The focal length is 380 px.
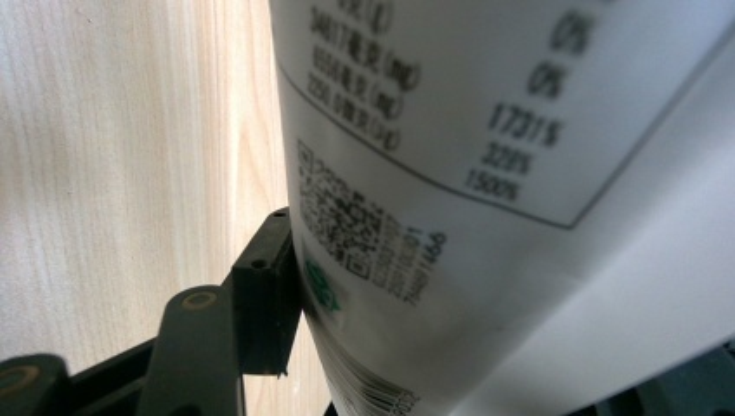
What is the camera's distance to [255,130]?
0.698ft

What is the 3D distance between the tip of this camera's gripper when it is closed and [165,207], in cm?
10.4

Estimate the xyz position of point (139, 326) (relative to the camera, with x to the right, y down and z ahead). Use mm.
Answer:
(-92, 49, 152)

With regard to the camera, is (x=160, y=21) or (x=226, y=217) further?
(x=226, y=217)

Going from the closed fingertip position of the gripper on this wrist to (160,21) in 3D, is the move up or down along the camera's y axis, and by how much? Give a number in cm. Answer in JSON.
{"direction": "up", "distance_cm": 7.8}

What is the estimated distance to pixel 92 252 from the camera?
0.129 metres

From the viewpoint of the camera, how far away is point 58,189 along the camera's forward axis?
0.380 feet

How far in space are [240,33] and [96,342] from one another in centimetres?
15.1

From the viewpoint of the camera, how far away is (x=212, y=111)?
17.7 centimetres

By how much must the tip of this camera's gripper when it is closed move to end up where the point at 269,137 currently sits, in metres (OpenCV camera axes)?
(-0.068, -0.049, 0.115)

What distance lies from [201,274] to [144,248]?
3.9cm

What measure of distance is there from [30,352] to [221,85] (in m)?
0.127

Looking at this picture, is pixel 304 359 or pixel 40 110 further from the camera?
pixel 304 359

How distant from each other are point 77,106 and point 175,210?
56 mm

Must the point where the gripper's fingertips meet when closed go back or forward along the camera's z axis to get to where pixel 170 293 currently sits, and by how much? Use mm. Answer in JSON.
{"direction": "forward", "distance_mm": 54}

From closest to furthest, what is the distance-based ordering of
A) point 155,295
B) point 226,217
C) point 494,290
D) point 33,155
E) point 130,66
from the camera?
1. point 494,290
2. point 33,155
3. point 130,66
4. point 155,295
5. point 226,217

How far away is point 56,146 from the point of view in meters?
0.114

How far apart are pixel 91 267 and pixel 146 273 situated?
2.4 centimetres

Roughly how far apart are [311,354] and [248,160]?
0.664ft

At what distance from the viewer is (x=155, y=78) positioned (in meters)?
0.145

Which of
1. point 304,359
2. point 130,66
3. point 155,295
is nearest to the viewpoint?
point 130,66

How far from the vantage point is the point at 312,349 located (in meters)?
0.340

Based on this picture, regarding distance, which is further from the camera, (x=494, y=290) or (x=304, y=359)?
(x=304, y=359)

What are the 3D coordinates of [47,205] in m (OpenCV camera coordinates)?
(-0.097, -0.001, 0.114)

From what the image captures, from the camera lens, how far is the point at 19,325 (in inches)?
4.36

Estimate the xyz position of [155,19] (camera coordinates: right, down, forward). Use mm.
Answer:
(-80, -71, 142)

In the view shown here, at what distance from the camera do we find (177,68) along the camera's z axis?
15.4 centimetres
